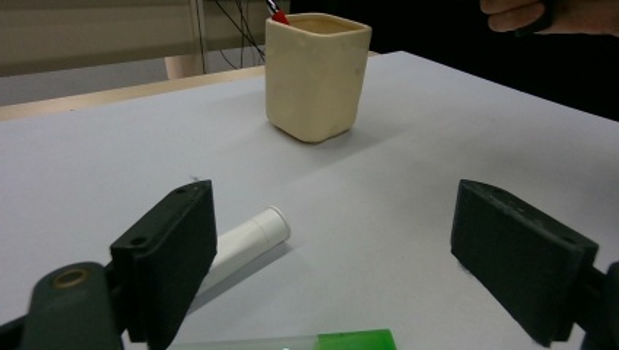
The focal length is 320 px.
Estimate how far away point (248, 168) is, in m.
0.297
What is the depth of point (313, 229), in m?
0.240
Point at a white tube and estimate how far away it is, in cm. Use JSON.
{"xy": [260, 232], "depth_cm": 20.5}
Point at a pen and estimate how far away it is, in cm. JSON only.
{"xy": [278, 16], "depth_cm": 29.8}
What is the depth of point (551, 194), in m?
0.302
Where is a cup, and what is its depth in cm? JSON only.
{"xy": [317, 47], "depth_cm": 26.8}
